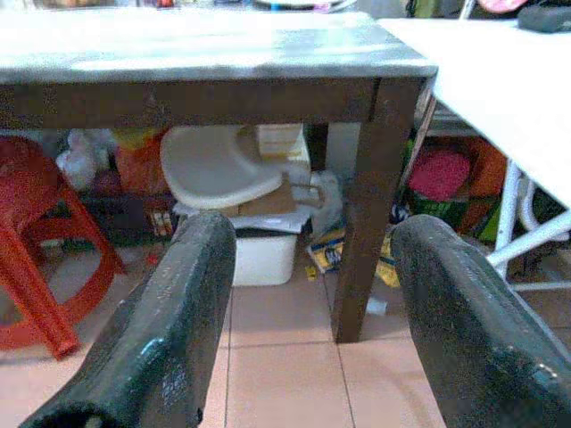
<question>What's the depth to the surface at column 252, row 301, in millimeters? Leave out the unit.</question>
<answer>1014</answer>
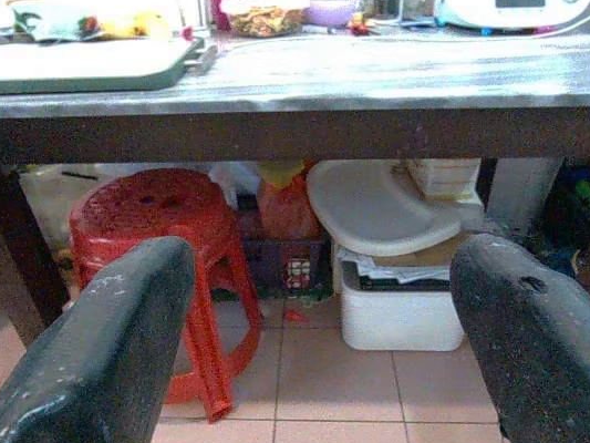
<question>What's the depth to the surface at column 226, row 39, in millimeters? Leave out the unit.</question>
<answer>866</answer>
